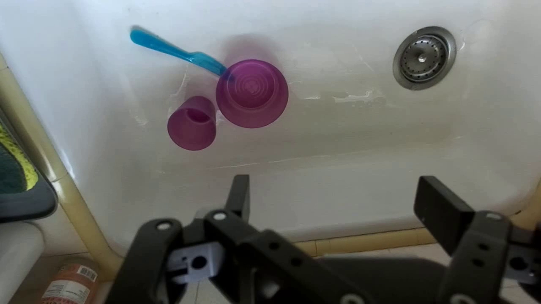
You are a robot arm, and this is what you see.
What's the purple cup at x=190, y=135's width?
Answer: About 7.8 centimetres.
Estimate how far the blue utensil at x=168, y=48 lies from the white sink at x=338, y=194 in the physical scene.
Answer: About 38.9 centimetres.
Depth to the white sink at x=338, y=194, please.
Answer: About 58.1 centimetres.
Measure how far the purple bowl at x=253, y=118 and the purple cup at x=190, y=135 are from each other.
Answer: About 11.2 centimetres.
